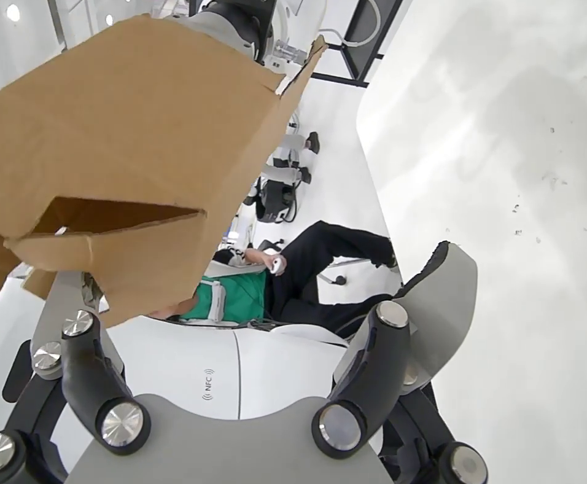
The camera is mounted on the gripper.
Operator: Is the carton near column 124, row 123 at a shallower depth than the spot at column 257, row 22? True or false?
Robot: True
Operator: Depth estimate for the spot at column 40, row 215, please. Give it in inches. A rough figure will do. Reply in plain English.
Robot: The spot at column 40, row 215 lies at roughly 3 in from the camera.
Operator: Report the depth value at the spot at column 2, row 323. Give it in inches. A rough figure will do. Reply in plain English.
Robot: The camera sees the spot at column 2, row 323 at a depth of 12 in.
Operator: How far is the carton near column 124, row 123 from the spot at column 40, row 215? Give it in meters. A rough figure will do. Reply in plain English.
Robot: distance from the carton near column 124, row 123 to the spot at column 40, row 215 is roughly 0.04 m
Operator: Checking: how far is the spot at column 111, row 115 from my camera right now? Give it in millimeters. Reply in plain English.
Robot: Along the camera's viewing axis, the spot at column 111, row 115 is 90 mm out.
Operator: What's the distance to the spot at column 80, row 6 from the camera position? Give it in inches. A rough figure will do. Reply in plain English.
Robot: Along the camera's viewing axis, the spot at column 80, row 6 is 128 in out.
